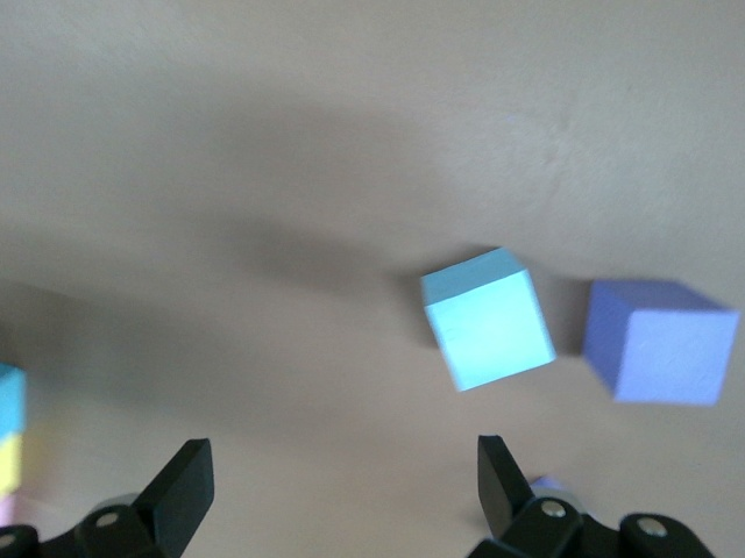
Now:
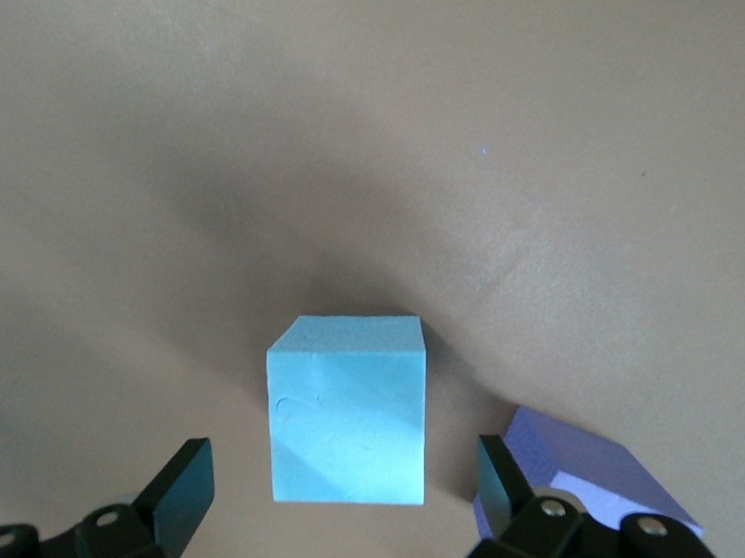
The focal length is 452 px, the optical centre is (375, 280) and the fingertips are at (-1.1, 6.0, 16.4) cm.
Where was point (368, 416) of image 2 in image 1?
[502, 322]
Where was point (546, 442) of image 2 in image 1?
[618, 298]
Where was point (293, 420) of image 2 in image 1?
[459, 340]
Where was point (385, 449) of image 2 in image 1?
[517, 338]
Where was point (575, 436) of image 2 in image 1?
[638, 286]
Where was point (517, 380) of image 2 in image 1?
[586, 263]
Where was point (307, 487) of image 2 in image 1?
[481, 376]
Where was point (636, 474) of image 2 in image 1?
[688, 295]
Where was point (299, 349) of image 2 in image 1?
[445, 297]
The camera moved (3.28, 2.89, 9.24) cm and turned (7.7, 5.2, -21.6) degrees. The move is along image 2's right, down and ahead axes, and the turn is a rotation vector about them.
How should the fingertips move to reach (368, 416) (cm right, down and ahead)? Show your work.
Match in image 1: (502, 322)
Lens distortion: small
Corrected for the turn = (502, 322) rotated by (-7.7, -5.2, 21.6) degrees = (427, 419)
Parallax in x = 427 - 368 = 59 px
Pixels from centre = 427 - 375 = 52 px
Depth = (focal length · move right - pixels from centre · move ahead) / parallax = (452 · 3.28 - 52 · 9.24) / 59 = (1482.56 - 480.48) / 59 = 1002.08 / 59 = 17.0 cm
Right of the camera = (x - centre x) · depth / focal length = (368 - 375) · 17.0 / 452 = -0.3 cm
Down from the camera = (y - centre y) · depth / focal length = (416 - 280) · 17.0 / 452 = 5.1 cm
Offset = (right, down, depth) - fingertips = (-0.3, 5.1, 17.0) - (-1.1, 6.0, 16.4) = (0.8, -0.9, 0.6) cm
Is that point where the fingertips would close? maybe
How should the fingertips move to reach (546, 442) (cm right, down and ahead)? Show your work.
Match in image 1: (618, 298)
Lens distortion: small
Corrected for the turn = (618, 298) rotated by (-7.7, -5.2, 21.6) degrees = (540, 436)
Parallax in x = 540 - 546 = -6 px, too small to triangulate
Estimated depth ≈ 19.0 cm
Right of the camera = (x - centre x) · depth / focal length = (546 - 375) · 19.0 / 452 = 7.2 cm
Down from the camera = (y - centre y) · depth / focal length = (442 - 280) · 19.0 / 452 = 6.8 cm
Offset = (right, down, depth) - fingertips = (7.2, 6.8, 19.0) - (-1.1, 6.0, 16.4) = (8.3, 0.8, 2.6) cm
Is that point where the fingertips would close? no
